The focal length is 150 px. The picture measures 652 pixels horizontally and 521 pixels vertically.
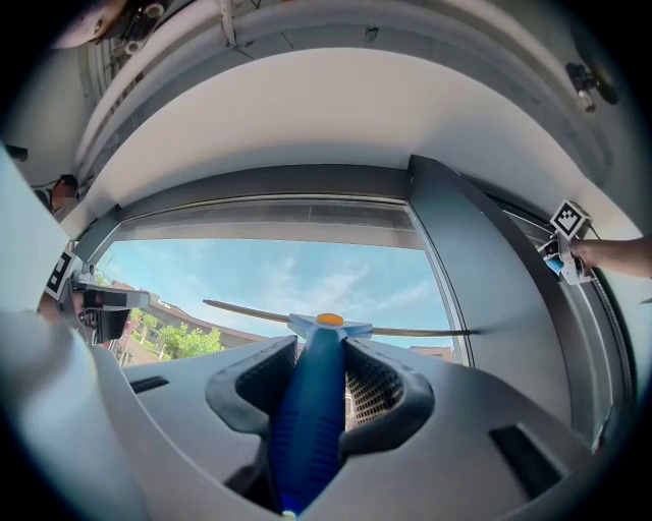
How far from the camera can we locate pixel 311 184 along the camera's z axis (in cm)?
41.9

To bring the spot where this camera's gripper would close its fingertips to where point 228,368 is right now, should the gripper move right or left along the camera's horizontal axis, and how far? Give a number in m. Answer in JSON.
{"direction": "left", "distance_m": 0.033}

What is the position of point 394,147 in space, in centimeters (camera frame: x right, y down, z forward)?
(19.5, -32.1, 33.9)

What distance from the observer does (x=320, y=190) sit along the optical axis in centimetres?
42.0

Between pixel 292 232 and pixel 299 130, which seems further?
pixel 292 232

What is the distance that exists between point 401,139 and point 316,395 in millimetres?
522

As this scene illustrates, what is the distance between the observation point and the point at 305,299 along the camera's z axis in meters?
0.425

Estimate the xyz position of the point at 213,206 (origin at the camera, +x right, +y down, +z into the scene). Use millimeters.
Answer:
(-409, -214, 476)

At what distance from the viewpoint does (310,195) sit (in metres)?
0.433

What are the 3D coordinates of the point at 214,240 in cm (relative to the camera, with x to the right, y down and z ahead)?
(-45.1, -9.5, 55.0)

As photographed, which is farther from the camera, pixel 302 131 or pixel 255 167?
pixel 255 167

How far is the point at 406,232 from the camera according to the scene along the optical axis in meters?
0.442

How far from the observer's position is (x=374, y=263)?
1.415 feet

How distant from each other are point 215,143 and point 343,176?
0.426 m

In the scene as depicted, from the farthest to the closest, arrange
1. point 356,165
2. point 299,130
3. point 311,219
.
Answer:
point 311,219 > point 356,165 > point 299,130

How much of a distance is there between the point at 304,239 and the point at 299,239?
0.017m

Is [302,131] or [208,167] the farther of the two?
[208,167]

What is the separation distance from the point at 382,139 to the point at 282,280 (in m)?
0.494

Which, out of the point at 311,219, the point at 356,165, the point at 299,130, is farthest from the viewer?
the point at 311,219

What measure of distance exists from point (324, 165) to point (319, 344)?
0.470 meters

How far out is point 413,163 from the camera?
0.361 m

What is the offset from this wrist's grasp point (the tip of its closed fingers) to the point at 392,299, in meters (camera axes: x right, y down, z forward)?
(0.192, 0.044, 0.278)

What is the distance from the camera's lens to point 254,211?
0.497 metres

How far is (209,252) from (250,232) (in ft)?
0.665

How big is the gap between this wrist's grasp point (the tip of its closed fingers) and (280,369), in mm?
36

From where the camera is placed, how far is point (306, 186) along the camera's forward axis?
0.421m

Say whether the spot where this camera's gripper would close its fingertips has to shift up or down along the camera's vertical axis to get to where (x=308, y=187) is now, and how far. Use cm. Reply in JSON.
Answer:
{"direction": "up", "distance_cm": 27.7}
